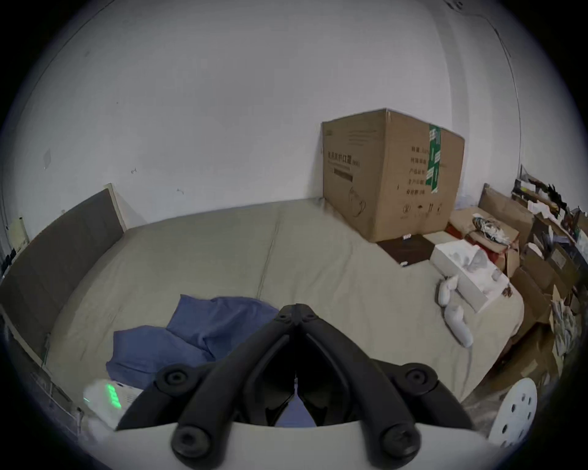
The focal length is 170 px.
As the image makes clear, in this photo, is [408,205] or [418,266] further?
[408,205]

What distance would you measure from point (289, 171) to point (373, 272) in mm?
774

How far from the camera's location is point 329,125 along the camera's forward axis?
0.82m

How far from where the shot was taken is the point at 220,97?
70.9 cm

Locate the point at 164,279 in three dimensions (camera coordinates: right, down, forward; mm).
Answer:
(-440, 150, 476)

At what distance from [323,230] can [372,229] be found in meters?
0.20

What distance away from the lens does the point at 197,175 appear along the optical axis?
2.957 ft

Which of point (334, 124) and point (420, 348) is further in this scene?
point (334, 124)

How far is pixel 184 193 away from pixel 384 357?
120.7 cm

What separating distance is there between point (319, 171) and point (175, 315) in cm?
103.7

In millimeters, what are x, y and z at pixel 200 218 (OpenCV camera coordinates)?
(-536, -95, 903)

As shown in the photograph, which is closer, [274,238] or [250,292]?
[250,292]

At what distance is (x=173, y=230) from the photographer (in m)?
0.80

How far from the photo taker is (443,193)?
56.5 cm

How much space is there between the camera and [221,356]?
10.80 inches

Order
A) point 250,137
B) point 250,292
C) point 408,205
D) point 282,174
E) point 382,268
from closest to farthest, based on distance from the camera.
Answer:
point 250,292 < point 382,268 < point 408,205 < point 250,137 < point 282,174

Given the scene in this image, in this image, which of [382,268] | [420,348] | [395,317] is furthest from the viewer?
[382,268]

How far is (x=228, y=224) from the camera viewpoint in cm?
81.2

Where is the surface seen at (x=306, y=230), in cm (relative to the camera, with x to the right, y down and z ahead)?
(5.3, -2.0, 72.3)

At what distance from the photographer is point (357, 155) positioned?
0.62 m

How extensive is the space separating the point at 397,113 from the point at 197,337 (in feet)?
2.71

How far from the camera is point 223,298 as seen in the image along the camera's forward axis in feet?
1.38

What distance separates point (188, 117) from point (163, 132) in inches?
7.33
